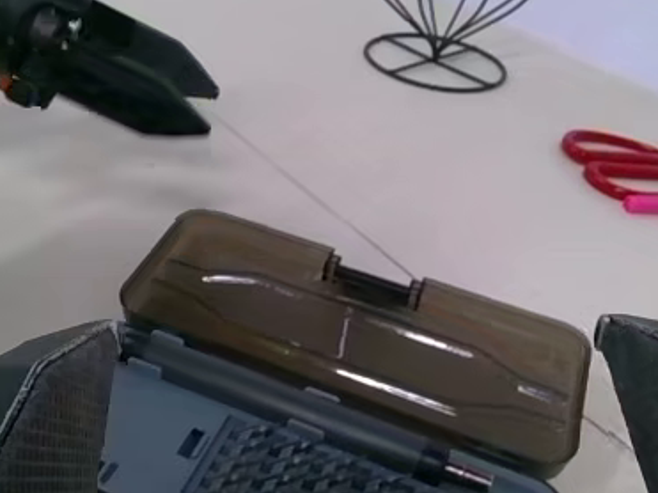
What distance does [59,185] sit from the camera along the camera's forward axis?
0.405 meters

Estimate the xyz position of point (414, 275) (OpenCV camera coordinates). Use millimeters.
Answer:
(46, 16, 391)

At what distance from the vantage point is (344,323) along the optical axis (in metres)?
0.330

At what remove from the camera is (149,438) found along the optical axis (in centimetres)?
25.7

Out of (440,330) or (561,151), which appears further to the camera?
(561,151)

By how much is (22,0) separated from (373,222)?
22.8 cm

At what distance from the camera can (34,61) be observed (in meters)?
0.306

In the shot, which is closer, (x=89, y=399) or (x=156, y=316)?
(x=89, y=399)

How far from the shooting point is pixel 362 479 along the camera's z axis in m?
0.256

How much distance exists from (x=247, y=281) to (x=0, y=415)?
27.9 centimetres

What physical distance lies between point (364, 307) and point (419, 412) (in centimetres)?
6.5

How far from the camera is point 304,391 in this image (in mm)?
287

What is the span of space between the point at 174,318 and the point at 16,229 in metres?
0.112

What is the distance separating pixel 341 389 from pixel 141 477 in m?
0.096

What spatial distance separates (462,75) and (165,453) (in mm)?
508

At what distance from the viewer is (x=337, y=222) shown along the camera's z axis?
0.426 metres

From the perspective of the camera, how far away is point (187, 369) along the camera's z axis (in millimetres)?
283

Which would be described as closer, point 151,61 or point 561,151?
point 151,61

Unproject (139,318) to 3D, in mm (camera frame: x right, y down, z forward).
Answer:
(-87, 33, 315)

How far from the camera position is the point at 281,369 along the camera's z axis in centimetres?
30.3

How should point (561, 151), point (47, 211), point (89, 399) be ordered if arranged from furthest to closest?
point (561, 151) > point (47, 211) > point (89, 399)

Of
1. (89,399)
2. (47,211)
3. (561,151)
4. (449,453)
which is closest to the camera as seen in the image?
(89,399)

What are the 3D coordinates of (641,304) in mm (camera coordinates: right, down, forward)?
(171, 32, 400)
